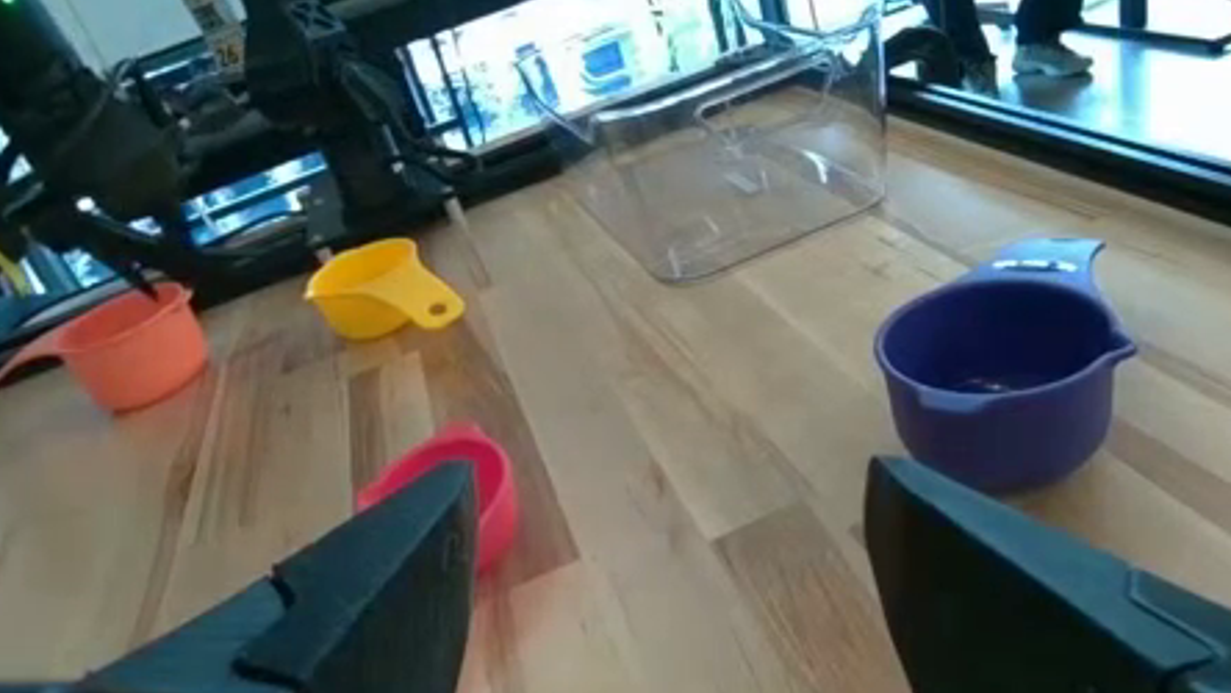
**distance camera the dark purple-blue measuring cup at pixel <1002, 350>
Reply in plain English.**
The dark purple-blue measuring cup at pixel <1002, 350> is at a depth of 33.4 cm.

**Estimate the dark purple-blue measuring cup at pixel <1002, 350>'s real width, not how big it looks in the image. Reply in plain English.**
Edge to edge, the dark purple-blue measuring cup at pixel <1002, 350> spans 7.4 cm.

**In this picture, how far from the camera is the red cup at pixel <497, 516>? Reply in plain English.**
Along the camera's viewing axis, the red cup at pixel <497, 516> is 33.4 cm out.

